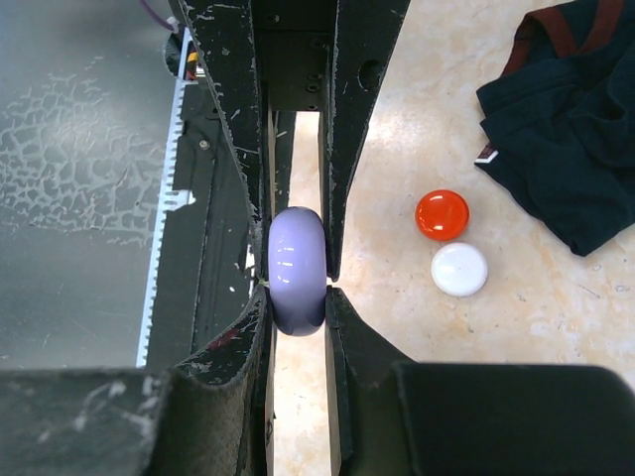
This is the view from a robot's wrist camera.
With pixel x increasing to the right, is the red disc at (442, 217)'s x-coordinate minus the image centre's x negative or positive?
Positive.

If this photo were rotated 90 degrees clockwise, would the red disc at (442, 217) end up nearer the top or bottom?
Bottom.

